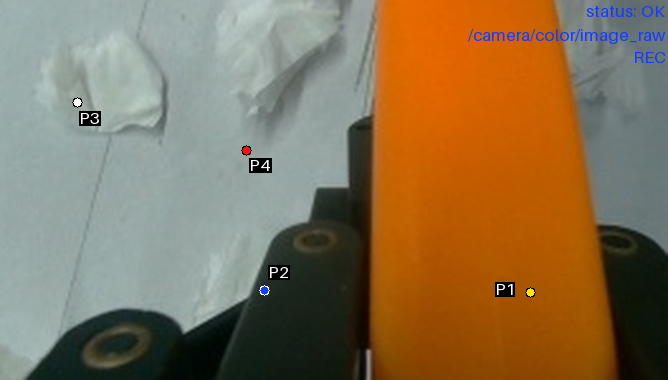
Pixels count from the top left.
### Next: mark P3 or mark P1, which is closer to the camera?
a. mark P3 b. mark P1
b. mark P1

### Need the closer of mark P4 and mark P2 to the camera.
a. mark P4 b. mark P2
b. mark P2

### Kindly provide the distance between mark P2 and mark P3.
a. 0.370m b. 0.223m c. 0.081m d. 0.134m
d. 0.134m

